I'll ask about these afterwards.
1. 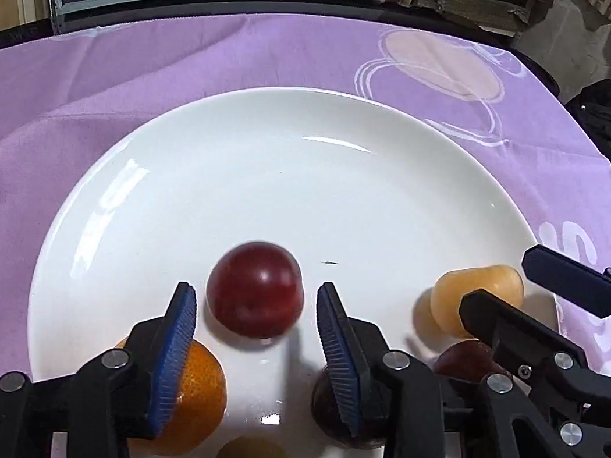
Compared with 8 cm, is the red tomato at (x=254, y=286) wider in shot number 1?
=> No
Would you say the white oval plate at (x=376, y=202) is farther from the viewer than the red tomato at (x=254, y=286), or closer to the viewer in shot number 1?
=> farther
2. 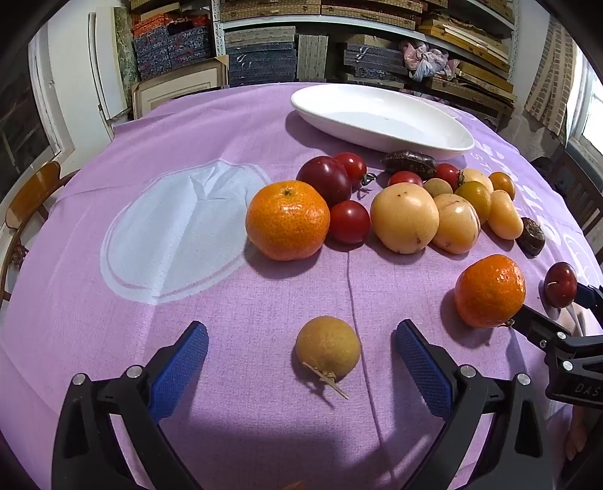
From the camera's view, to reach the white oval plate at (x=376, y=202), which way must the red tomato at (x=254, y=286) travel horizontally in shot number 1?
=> right
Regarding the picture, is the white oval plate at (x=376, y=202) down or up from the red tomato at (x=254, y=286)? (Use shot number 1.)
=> up
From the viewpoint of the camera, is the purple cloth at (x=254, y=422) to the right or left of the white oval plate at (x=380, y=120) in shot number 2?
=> left
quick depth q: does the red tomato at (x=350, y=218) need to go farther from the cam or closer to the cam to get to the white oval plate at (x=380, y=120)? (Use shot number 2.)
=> farther
